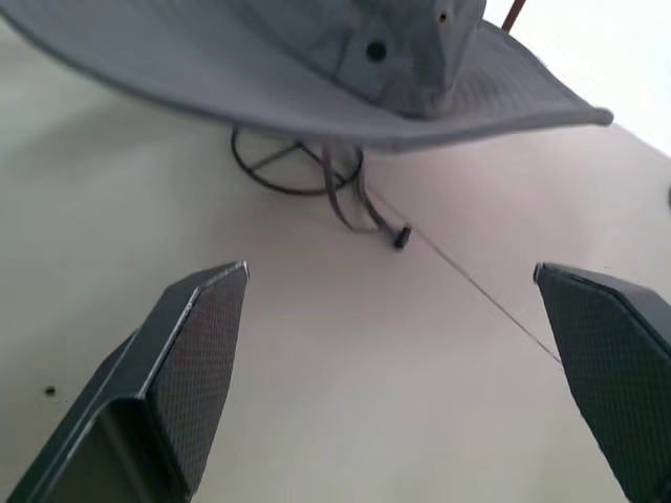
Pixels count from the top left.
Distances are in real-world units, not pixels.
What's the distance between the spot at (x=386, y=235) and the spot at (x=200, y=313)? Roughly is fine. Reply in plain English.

It comes to 11 inches.

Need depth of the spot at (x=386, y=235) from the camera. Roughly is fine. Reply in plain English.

The depth is 13 inches.

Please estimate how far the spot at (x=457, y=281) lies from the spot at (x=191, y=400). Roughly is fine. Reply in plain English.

Close to 11 inches.

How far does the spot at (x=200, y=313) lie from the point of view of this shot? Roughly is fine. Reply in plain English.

The depth is 3 inches.

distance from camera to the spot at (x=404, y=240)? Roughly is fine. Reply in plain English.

Maybe 13 inches.

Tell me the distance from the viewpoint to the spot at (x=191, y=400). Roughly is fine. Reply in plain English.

Looks like 3 inches.

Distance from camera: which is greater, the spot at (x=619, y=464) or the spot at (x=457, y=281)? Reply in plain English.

The farther one is the spot at (x=457, y=281).

